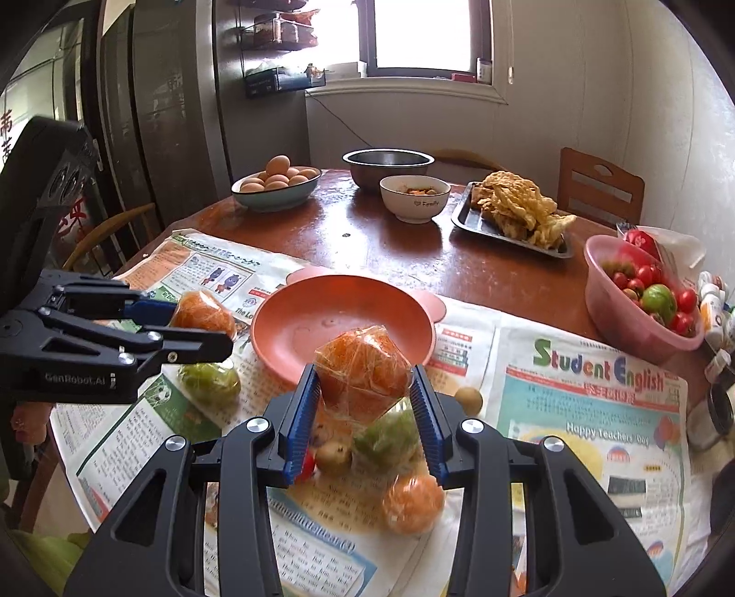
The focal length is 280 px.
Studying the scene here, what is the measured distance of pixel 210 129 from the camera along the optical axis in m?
0.663

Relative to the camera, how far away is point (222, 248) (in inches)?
15.09

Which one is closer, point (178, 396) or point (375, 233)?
point (178, 396)

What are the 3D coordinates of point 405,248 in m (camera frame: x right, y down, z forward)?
(0.056, -0.075, 0.376)

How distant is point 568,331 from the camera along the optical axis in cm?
25.0

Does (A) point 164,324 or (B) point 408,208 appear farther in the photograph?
(B) point 408,208

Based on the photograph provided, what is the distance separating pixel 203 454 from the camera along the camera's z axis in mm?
66

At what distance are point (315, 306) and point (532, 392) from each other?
21.8 centimetres

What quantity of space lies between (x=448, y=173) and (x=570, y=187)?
548 millimetres

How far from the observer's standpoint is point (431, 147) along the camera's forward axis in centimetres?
109.0

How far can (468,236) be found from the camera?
40.7cm

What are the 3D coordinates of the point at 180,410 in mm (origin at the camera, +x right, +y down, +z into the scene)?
(-158, 92, 192)

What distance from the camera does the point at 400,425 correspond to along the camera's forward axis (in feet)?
0.488

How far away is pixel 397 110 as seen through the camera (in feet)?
3.346

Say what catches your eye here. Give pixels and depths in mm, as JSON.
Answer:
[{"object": "wrapped green fruit", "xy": [386, 439], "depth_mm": 144}]

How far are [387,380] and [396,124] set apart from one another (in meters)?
1.275

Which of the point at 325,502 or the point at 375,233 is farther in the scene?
the point at 375,233

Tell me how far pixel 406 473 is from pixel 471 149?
1252mm
